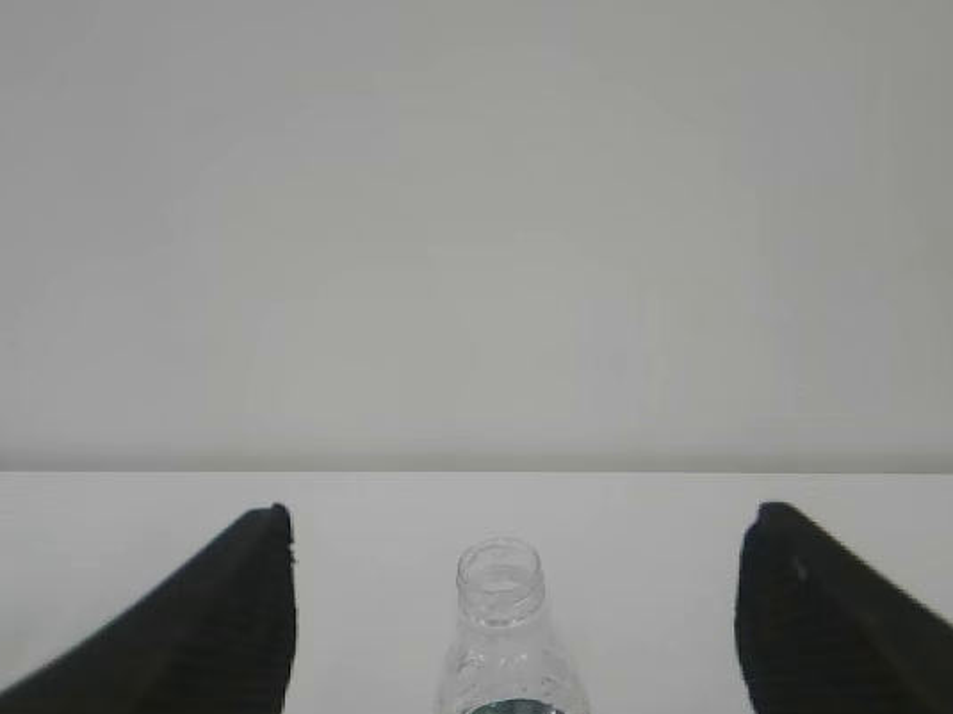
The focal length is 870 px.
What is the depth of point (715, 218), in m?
0.556
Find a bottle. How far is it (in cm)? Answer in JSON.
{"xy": [510, 697], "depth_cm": 30.3}
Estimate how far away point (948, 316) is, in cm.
57.8
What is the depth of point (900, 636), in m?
0.086
